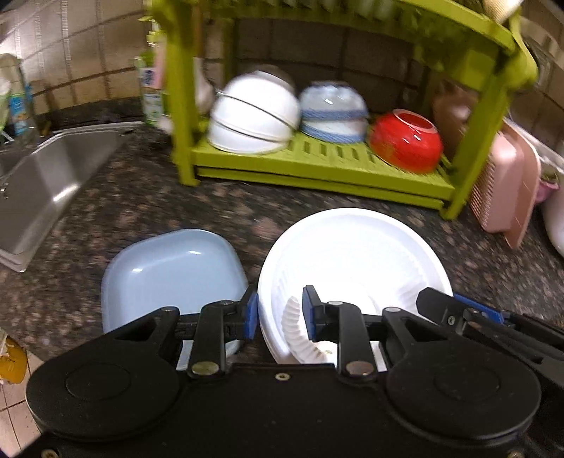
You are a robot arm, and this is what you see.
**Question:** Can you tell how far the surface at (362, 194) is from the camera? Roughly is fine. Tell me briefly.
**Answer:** About 37 centimeters.

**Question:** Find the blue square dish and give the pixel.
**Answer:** (173, 274)

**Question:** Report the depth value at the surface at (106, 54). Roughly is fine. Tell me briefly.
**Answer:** Looks like 45 centimeters.

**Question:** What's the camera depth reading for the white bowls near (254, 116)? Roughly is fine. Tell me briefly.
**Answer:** 31 centimeters or so.

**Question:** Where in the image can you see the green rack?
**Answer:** (317, 169)

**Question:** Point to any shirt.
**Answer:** I can't find the shirt in this picture.

